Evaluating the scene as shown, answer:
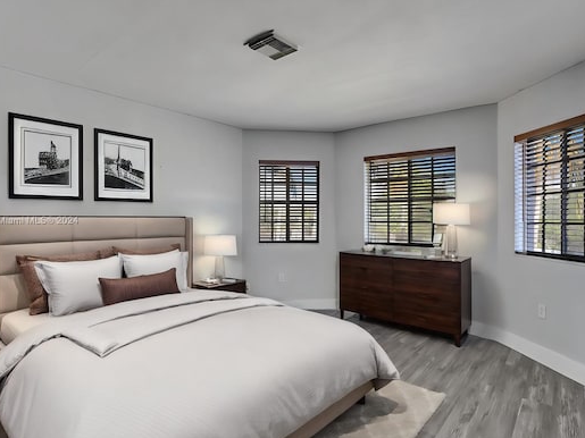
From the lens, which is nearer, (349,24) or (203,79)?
(349,24)

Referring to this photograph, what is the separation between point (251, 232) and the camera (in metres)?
4.99

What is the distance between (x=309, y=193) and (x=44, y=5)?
3583 mm

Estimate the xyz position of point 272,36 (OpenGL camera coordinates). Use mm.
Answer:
(-133, 1191, -2386)

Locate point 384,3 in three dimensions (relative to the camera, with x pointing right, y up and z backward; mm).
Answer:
(520, 1214, -2055)

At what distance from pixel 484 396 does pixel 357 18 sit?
8.91 feet

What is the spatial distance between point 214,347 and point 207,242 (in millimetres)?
2370

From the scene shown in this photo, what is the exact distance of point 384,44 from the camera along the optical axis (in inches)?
99.5

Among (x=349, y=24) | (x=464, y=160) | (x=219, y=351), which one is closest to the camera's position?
(x=219, y=351)

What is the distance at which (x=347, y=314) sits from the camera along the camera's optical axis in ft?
15.7

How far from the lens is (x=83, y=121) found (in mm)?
3397

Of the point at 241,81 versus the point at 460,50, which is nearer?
the point at 460,50

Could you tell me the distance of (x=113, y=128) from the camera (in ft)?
11.9

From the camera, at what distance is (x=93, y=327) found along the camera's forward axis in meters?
2.20

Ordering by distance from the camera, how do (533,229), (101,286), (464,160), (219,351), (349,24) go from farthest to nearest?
(464,160) → (533,229) → (101,286) → (349,24) → (219,351)

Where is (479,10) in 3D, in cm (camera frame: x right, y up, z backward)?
(110, 122, -212)

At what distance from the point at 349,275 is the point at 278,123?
2110mm

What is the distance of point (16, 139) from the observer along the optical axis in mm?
2984

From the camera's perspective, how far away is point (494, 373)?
2.99 metres

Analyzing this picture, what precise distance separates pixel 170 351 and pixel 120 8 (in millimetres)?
1955

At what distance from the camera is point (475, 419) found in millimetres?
2313

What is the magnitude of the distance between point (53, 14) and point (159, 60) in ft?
2.42
